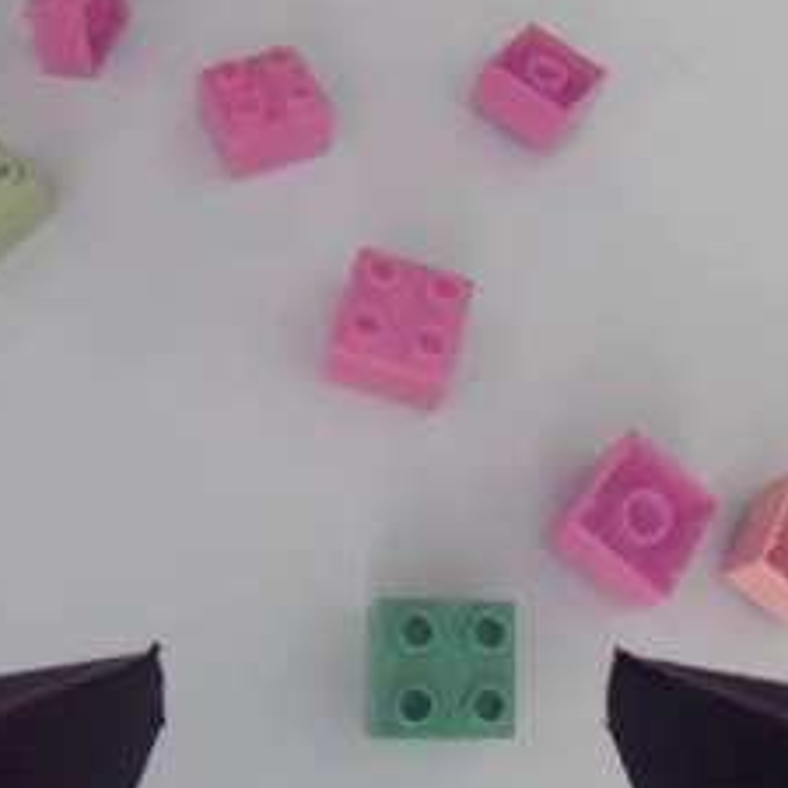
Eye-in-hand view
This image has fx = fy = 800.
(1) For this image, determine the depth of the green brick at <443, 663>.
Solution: 17.2cm from the camera.
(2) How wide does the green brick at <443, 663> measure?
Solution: Roughly 3.2cm.
